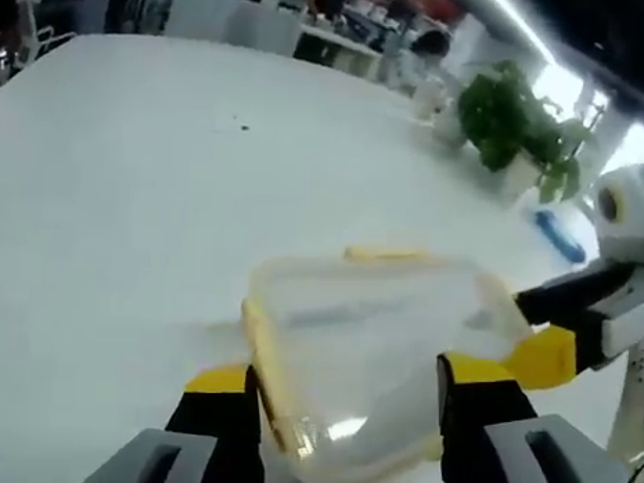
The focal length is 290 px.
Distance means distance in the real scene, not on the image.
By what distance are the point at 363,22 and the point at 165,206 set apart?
513.7cm

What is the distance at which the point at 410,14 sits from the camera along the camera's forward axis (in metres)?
3.036

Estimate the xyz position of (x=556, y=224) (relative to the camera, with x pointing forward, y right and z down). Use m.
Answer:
(0.573, 0.591, -0.035)

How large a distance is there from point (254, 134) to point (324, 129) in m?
0.142

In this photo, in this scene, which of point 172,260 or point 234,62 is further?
point 234,62

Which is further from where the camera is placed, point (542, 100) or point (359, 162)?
point (542, 100)

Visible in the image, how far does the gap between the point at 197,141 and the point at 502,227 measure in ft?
1.643

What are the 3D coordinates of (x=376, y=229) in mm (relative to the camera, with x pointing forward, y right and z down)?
(307, 57, -13)

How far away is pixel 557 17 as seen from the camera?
89.15 inches

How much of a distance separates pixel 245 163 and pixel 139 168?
11.7 centimetres

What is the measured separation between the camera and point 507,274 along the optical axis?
348mm

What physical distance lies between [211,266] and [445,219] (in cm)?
31.7

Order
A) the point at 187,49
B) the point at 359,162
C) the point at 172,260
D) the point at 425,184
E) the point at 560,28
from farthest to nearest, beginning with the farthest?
the point at 560,28
the point at 187,49
the point at 425,184
the point at 359,162
the point at 172,260

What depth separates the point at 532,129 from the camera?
45.1 cm

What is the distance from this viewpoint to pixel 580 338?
0.093 meters

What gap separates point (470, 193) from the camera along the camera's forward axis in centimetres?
51.2

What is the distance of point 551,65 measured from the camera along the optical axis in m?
3.342

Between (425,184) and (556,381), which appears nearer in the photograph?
(556,381)

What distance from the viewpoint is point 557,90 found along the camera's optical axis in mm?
3471

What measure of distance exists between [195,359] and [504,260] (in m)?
0.412

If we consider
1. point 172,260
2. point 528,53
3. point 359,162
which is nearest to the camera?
point 172,260

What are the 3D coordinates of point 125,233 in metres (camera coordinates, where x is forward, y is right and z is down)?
(0.188, -0.151, -0.004)

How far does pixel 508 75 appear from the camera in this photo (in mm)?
470
